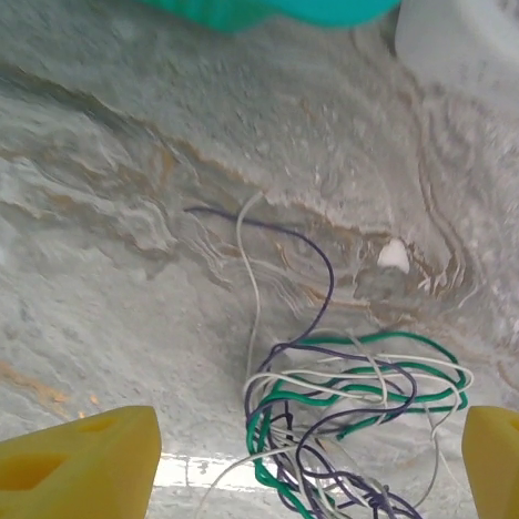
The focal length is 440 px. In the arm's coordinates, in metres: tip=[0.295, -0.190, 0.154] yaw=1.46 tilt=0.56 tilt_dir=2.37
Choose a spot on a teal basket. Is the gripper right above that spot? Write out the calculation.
Teal basket: pixel (224, 16)
Spot straight below the gripper: (213, 334)
Error right in the image ≈ 0.000 m
Error up in the image ≈ 0.139 m
Image right, in the arm's axes = (cos(yaw), sin(yaw)) = (cos(1.46), sin(1.46)) = (0.111, 0.994)
Image up, in the arm's axes = (-sin(yaw), cos(yaw)) = (-0.994, 0.111)
Move = error right · image right + error up · image up = 0.000 · (0.111, 0.994) + 0.139 · (-0.994, 0.111) = (-0.138, 0.015) m
New position = tip + move = (0.295, -0.190) + (-0.138, 0.015) = (0.157, -0.175) m
Distance to move = √((-0.138)² + 0.015²) = 0.139 m
Lined up (within 0.02 m)? 0.139 ≥ 0.02, so no
